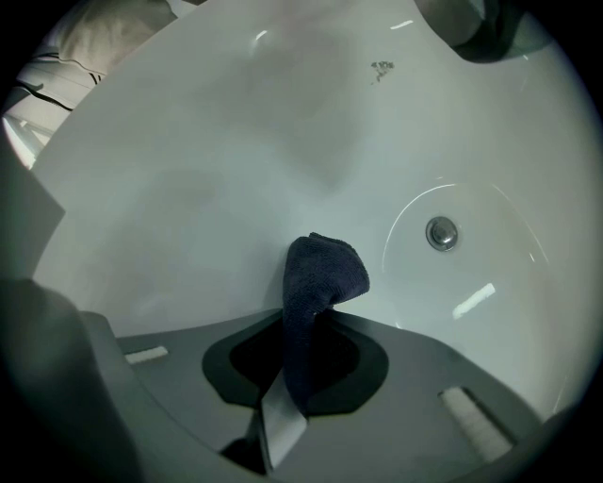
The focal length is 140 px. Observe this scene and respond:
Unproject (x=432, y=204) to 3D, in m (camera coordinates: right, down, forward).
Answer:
(0.252, -0.073, 0.217)

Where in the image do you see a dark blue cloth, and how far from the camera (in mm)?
[320, 274], 100 mm

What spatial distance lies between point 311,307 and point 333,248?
1.83 inches

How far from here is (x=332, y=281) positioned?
99 millimetres

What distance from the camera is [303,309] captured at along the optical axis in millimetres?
91

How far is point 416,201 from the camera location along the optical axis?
0.222 meters

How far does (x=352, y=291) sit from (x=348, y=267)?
0.019 metres

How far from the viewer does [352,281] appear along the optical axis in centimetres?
10.4

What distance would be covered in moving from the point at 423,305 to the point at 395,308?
0.058 meters

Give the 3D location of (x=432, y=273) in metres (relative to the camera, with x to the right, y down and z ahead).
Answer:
(0.243, 0.060, 0.210)

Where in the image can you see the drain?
(442, 233)

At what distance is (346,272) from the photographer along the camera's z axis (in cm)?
10.4

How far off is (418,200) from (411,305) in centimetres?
19.4

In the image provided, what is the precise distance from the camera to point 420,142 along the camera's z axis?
165mm

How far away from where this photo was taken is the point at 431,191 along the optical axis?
20.9cm

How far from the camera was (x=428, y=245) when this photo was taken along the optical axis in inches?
8.98
